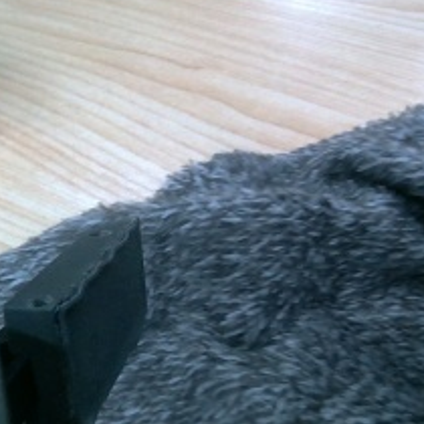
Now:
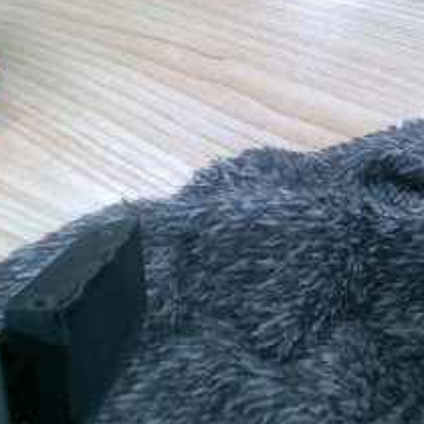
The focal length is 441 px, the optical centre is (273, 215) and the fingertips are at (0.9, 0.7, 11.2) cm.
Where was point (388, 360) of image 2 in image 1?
[350, 344]
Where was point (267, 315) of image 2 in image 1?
[234, 306]
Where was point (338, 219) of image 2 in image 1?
[298, 214]
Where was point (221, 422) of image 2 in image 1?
[193, 407]
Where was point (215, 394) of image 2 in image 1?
[188, 381]
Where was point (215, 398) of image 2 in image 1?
[188, 385]
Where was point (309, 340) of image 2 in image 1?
[275, 328]
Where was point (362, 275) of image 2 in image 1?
[324, 266]
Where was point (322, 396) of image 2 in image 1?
[282, 377]
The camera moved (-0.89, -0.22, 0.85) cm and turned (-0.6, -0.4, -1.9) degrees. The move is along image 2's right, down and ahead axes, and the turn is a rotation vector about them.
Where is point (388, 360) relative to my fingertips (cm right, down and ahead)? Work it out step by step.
Same point in image 1: (350, 344)
Lens distortion: small
Corrected for the turn = (350, 344) rotated by (0.6, 0.4, 1.9) degrees = (349, 342)
Shift in x = 349 - 388 = -39 px
Pixels from centre = 349 - 273 = 76 px
Depth = (focal length * move right - pixels from centre * move ahead) / shift = (441 * (-0.89) - 76 * 0.85) / (-39) = (-392.49 - 64.6) / (-39) = -457.09 / (-39) = 11.7 cm
Right of the camera = (x - centre x) * depth / focal length = (388 - 273) * 11.7 / 441 = 3.1 cm
Down from the camera = (y - centre y) * depth / focal length = (360 - 215) * 11.7 / 441 = 3.8 cm
From the fingertips = (right, down, depth) - fingertips = (3.1, 3.8, 11.7) - (0.9, 0.7, 11.2) = (2.2, 3.1, 0.5) cm
Between the fingers? no
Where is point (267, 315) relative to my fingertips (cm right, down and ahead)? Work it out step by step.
Same point in image 1: (234, 306)
Lens distortion: small
Corrected for the turn = (234, 306) rotated by (0.6, 0.4, 1.9) degrees = (234, 300)
Shift in x = 234 - 267 = -33 px
Pixels from centre = 234 - 273 = -39 px
Depth = (focal length * move right - pixels from centre * move ahead) / shift = (441 * (-0.89) - (-39) * 0.85) / (-33) = (-392.49 - (-33.15)) / (-33) = -359.34 / (-33) = 10.9 cm
Right of the camera = (x - centre x) * depth / focal length = (267 - 273) * 10.9 / 441 = -0.1 cm
Down from the camera = (y - centre y) * depth / focal length = (315 - 215) * 10.9 / 441 = 2.5 cm
From the fingertips = (right, down, depth) - fingertips = (-0.1, 2.5, 10.9) - (0.9, 0.7, 11.2) = (-1.0, 1.8, -0.3) cm
Between the fingers? maybe
